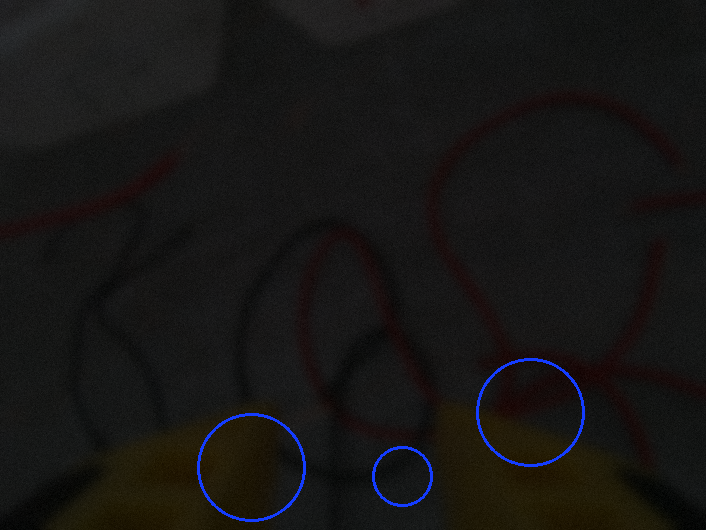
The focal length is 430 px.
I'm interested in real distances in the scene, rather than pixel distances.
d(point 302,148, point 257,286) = 3.3 inches
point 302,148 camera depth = 9.8 inches
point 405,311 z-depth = 7.8 inches
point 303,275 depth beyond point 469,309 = 1.5 inches
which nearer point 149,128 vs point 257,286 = Point 257,286
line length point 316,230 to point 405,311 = 2.7 inches
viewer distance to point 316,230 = 9.1 inches
